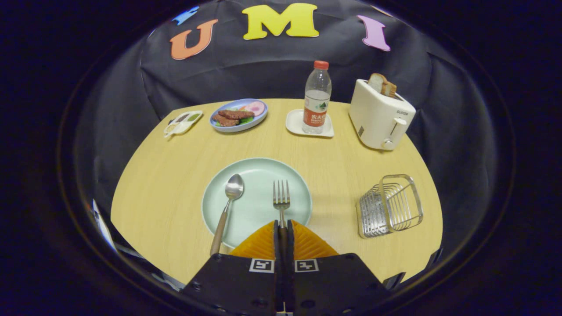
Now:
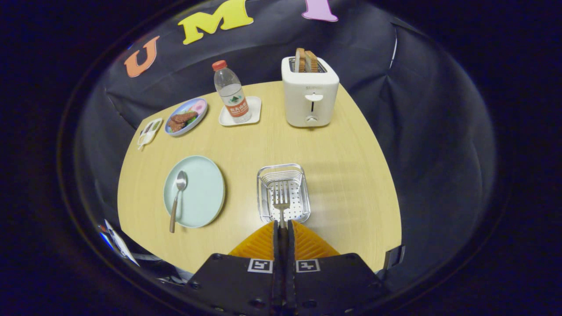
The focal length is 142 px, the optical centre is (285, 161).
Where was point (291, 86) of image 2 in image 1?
[385, 107]
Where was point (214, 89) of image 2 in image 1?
[265, 97]
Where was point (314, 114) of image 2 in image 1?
[391, 138]
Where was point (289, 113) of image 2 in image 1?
[368, 133]
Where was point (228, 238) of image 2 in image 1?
hidden
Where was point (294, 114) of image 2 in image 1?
[374, 135]
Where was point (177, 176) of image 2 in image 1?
[229, 179]
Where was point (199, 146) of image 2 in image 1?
[260, 149]
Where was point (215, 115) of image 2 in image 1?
[278, 120]
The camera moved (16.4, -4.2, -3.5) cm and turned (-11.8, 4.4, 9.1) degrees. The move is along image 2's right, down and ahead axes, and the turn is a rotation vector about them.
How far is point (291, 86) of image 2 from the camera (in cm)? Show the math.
Match in image 1: (385, 107)
Lens distortion: too large to triangulate
Depth ≈ 24.3 cm
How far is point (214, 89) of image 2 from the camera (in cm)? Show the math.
Match in image 1: (265, 97)
Lens distortion: too large to triangulate
Depth ≈ 60.2 cm
